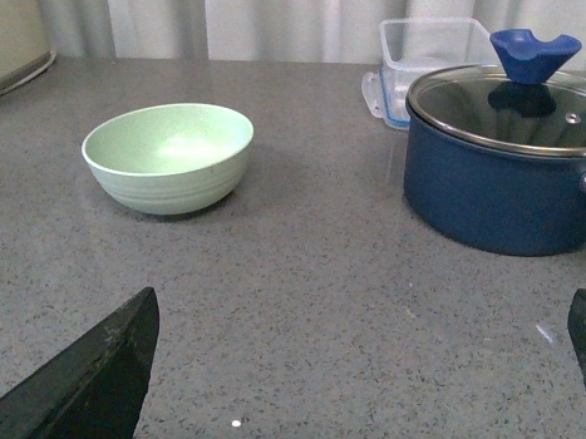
fingertip-to-dark navy pot seen at (525, 159) distance: 25.0 centimeters.
forward reach from the jaw tips to the green bowl seen at (168, 157): 33.0 centimeters.
the green bowl seen at (168, 157) side relative to gripper (left/right): Left.
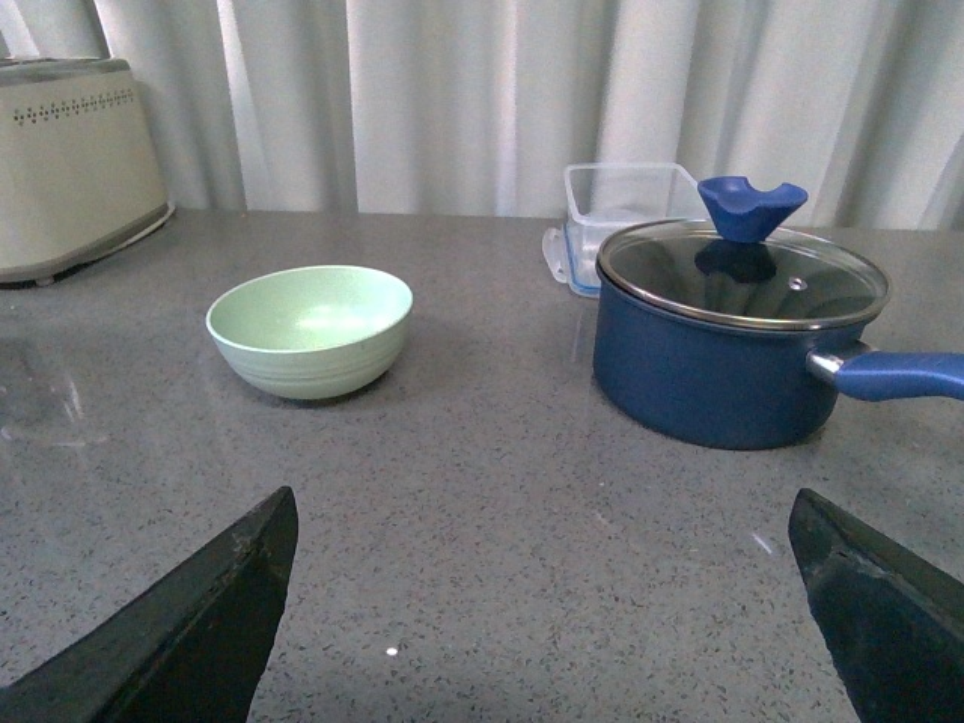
fingertip-to-navy pot seen at (725, 354) distance: 25.6 centimeters.
